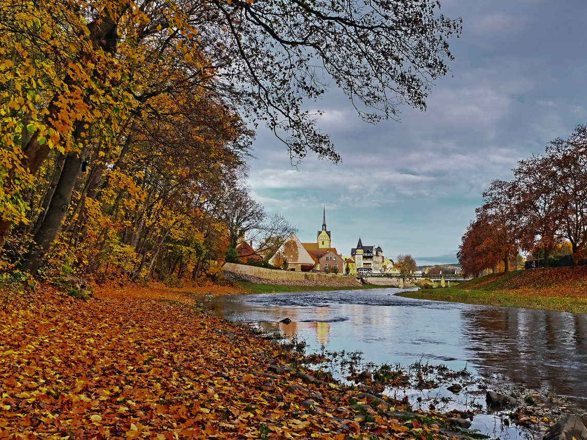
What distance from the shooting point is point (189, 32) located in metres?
6.98

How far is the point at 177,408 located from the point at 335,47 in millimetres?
7451

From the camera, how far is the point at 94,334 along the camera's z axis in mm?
10268

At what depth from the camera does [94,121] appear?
8628 mm

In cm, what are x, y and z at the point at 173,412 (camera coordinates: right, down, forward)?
(-138, 223, 560)

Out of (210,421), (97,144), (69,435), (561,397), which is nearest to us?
(69,435)

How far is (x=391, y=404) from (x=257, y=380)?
2.25 m

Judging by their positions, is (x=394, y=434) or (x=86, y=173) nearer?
(x=394, y=434)

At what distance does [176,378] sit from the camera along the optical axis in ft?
23.8

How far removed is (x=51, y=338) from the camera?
29.7ft

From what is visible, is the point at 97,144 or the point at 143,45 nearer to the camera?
the point at 143,45

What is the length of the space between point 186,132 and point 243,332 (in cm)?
669

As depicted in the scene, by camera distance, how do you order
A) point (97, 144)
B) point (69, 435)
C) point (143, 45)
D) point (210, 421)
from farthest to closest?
point (97, 144)
point (143, 45)
point (210, 421)
point (69, 435)

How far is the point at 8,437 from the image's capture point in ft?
14.2

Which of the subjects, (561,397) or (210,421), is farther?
(561,397)

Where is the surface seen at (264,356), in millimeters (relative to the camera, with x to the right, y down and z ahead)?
(-621, 3126, 10752)

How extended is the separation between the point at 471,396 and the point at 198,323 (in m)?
9.69

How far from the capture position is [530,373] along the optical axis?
9964 mm

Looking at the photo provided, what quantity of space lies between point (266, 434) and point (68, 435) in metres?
1.89

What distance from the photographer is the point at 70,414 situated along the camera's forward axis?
5136 mm

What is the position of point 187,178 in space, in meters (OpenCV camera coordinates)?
(-4.13, -1.66, 18.56)

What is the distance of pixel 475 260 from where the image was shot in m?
65.9

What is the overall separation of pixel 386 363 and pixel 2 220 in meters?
9.88
